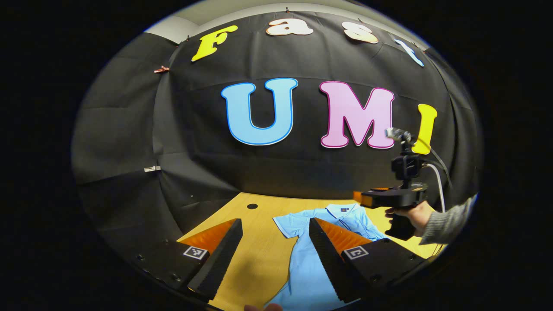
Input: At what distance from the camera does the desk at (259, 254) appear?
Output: In camera coordinates, the desk at (259, 254) has a depth of 0.331 metres.
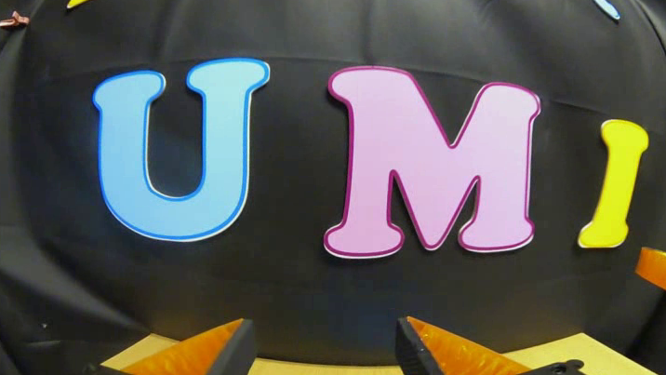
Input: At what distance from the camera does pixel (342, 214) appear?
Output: In camera coordinates, pixel (342, 214) has a depth of 0.423 metres.
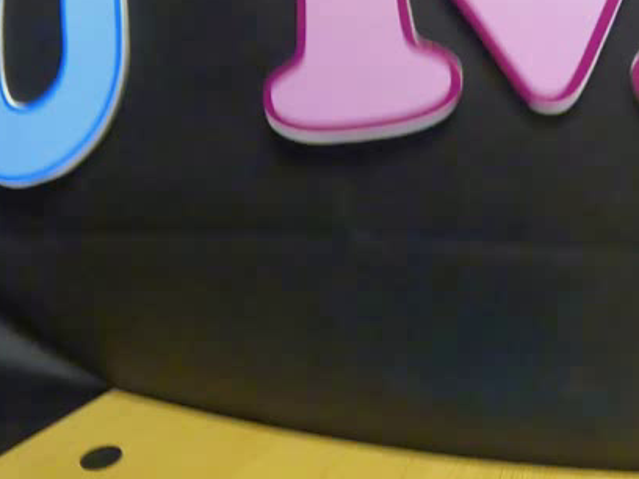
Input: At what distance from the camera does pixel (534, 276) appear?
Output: In camera coordinates, pixel (534, 276) has a depth of 0.296 metres.
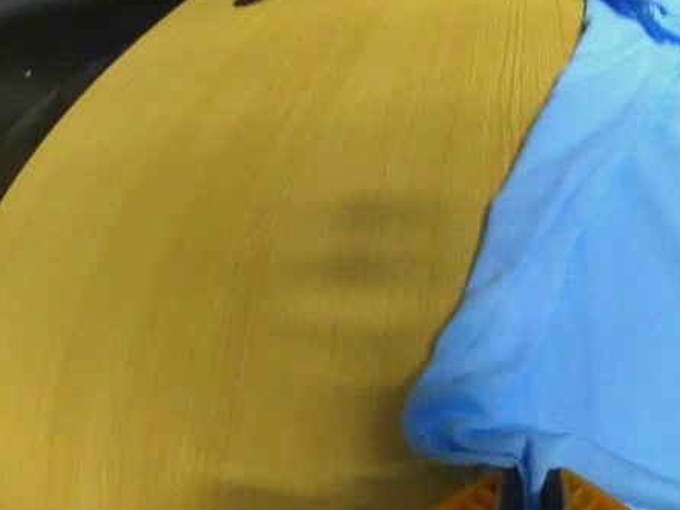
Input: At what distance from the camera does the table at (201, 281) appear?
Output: In camera coordinates, the table at (201, 281) has a depth of 0.250 metres.
